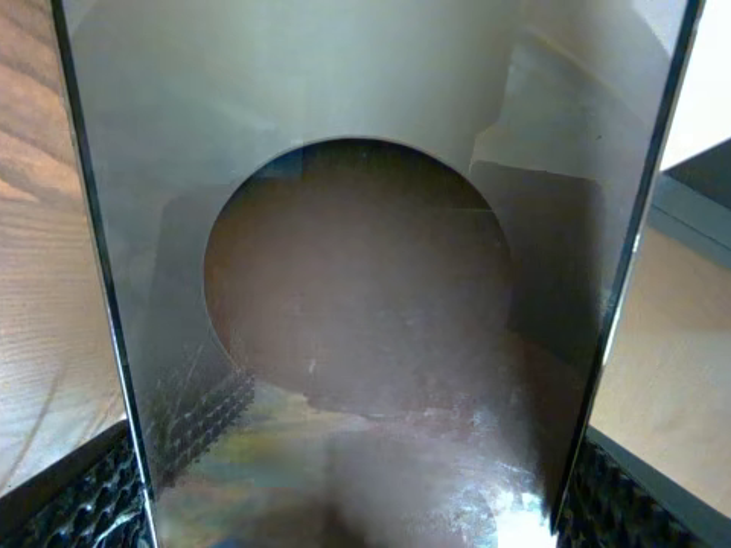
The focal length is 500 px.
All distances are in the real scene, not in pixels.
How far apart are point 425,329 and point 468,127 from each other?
0.03 meters

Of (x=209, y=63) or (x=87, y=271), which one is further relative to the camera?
(x=87, y=271)

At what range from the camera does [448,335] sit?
0.249 ft

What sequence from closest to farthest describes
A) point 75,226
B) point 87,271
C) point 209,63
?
point 209,63 < point 75,226 < point 87,271

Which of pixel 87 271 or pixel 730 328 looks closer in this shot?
pixel 87 271

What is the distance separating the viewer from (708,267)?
788 millimetres

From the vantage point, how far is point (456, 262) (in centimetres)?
7.1

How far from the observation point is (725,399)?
30.25 inches

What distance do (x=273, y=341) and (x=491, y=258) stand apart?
35 mm

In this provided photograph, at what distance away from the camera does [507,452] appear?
0.09m

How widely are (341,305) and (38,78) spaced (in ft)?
0.67

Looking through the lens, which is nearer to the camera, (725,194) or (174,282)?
(174,282)

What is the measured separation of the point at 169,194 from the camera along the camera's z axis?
0.07 metres

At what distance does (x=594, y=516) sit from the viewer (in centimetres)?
8.3

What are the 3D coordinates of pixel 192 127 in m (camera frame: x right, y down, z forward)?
(-0.022, -0.019, 0.064)

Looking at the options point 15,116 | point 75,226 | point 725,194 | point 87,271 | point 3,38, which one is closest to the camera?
point 3,38

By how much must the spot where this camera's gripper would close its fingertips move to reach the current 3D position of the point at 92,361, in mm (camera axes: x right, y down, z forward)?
(-210, 34, 283)

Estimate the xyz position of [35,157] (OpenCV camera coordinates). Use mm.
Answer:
(-153, -54, 224)

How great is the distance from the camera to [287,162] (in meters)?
0.07

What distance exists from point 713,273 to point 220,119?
91.9 cm

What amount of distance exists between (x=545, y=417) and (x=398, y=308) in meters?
0.03

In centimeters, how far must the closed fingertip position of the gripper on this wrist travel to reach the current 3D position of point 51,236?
24.3

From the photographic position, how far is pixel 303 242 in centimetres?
7.0

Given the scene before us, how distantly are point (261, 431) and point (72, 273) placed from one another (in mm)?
268

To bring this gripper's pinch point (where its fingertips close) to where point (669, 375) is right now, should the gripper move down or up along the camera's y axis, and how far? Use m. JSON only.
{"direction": "down", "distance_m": 0.126}

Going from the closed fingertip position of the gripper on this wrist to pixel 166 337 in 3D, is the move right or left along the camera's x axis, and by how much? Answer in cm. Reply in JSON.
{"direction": "left", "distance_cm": 2.8}

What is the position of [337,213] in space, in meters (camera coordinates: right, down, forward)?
(-0.004, -0.008, 0.068)
